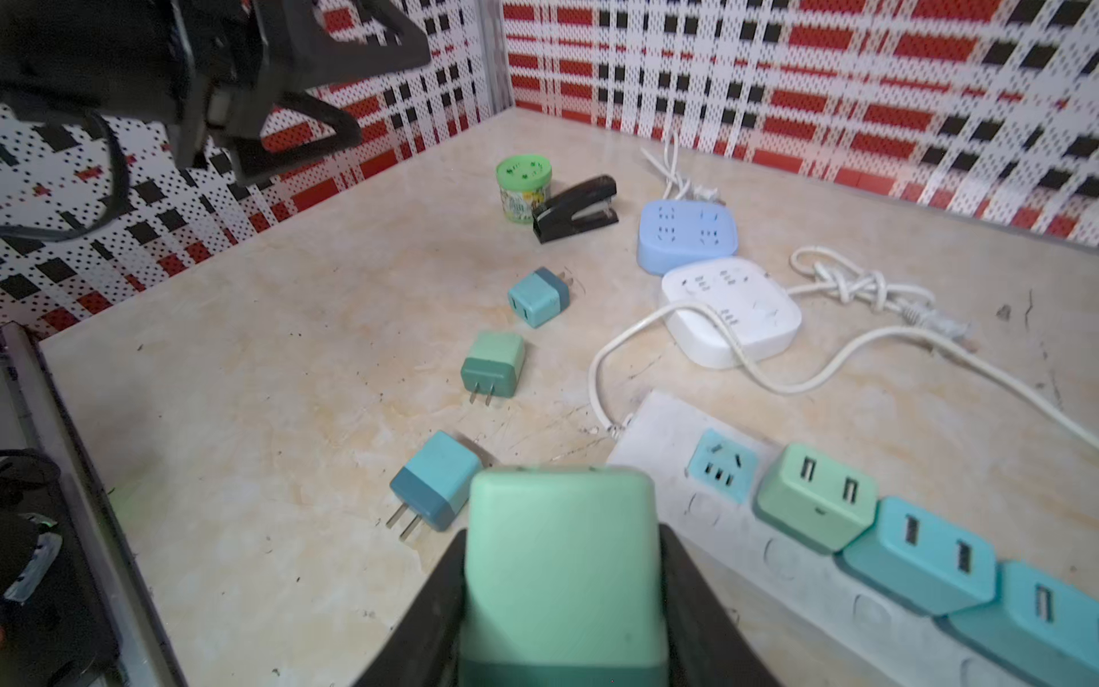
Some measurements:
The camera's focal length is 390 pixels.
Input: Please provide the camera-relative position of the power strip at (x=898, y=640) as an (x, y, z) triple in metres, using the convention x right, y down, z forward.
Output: (0.160, 0.134, 0.179)
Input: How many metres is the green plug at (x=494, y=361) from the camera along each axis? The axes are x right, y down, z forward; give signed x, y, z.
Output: (-0.049, 0.020, 0.303)
